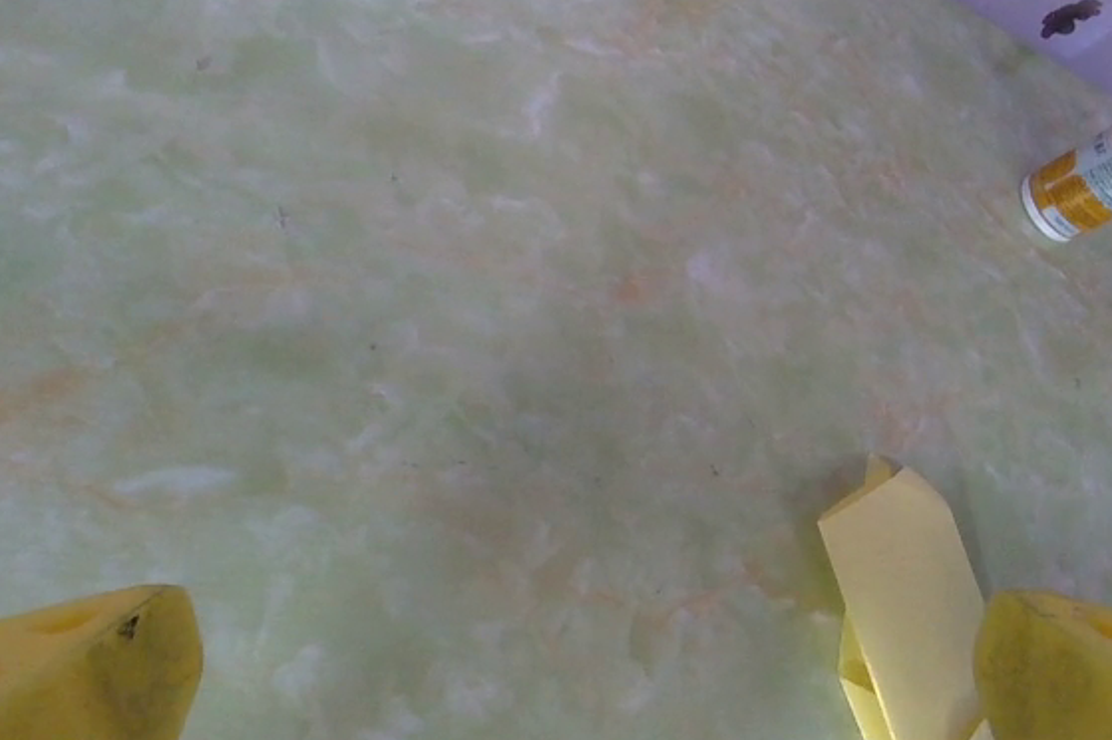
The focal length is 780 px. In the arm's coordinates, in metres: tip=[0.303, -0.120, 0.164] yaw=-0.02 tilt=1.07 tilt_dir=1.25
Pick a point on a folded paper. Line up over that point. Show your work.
Folded paper: at (910, 585)
Going straight down, the gripper lands at: (320, 663)
Gap right in the image ≈ 0.226 m
Gap up in the image ≈ 0.042 m
Image right, in the arm's axes = (cos(yaw), sin(yaw)) = (cos(-0.02), sin(-0.02)) = (1.000, -0.020)
Image up, in the arm's axes = (-sin(yaw), cos(yaw)) = (0.020, 1.000)
Move = gap right × image right + gap up × image up = 0.226 × (1.000, -0.020) + 0.042 × (0.020, 1.000) = (0.227, 0.037) m
Target = tip + move = (0.303, -0.120) + (0.227, 0.037) = (0.530, -0.083) m
Distance to move = √(0.227² + 0.037²) = 0.230 m
Lined up already (within 0.02 m)? 0.230 ≥ 0.02, so no
